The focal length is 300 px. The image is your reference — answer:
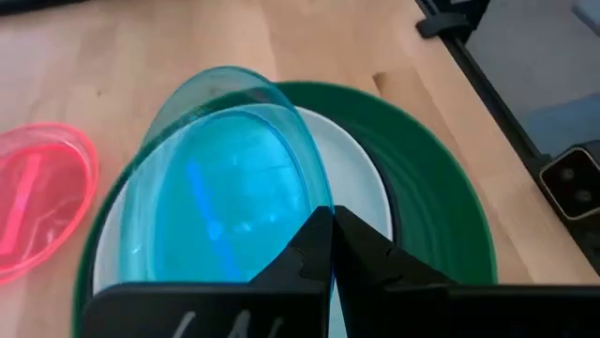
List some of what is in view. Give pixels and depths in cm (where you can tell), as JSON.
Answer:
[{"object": "white plate", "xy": [365, 188], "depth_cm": 19.1}, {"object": "translucent blue plate", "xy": [225, 196]}]

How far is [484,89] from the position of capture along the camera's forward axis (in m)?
0.31

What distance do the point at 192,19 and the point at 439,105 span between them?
31.4 cm

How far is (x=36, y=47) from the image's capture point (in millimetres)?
376

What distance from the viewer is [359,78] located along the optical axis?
31.6cm

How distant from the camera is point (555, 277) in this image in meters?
0.22

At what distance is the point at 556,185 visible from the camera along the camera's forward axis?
235mm

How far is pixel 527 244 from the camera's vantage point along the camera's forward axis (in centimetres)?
23.3

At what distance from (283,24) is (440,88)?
0.643 ft

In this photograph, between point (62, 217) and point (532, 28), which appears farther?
point (532, 28)

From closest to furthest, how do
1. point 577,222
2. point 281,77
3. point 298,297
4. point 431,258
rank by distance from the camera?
1. point 298,297
2. point 431,258
3. point 577,222
4. point 281,77

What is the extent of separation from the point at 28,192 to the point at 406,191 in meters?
0.33

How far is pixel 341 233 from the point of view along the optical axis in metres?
0.08

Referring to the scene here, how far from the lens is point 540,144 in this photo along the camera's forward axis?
10.72 inches

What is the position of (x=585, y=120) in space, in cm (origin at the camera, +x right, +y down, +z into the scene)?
(27.2, -4.9, 28.8)

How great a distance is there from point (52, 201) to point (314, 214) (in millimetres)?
288

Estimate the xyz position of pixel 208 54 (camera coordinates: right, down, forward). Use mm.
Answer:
(-108, -135, 348)

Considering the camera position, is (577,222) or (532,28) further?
(532,28)
